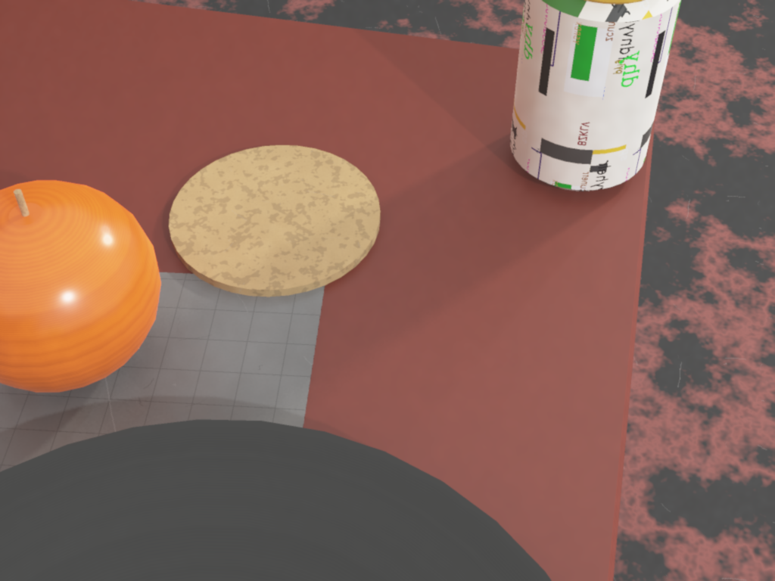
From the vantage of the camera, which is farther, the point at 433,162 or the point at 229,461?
the point at 433,162

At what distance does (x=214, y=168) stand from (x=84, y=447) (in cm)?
16.5

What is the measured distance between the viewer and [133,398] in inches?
15.32

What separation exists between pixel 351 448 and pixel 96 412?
103 mm

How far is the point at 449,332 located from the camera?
0.411m

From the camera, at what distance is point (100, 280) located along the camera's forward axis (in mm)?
351

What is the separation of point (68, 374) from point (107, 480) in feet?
0.134

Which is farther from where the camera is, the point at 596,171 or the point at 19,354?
the point at 596,171

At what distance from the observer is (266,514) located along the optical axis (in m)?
0.341

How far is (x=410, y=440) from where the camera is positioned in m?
0.376

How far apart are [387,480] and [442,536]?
26 millimetres

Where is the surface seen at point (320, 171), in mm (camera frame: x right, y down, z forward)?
(-30, -53, 469)

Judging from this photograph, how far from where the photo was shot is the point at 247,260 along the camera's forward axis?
43.1 centimetres

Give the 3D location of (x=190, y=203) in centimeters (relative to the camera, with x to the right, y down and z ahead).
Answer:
(-8.6, -3.8, 45.5)

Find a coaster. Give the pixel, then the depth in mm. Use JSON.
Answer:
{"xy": [275, 220], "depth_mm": 447}

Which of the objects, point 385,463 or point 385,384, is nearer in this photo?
point 385,463

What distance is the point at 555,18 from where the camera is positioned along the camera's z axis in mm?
404

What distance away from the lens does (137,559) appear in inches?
13.22
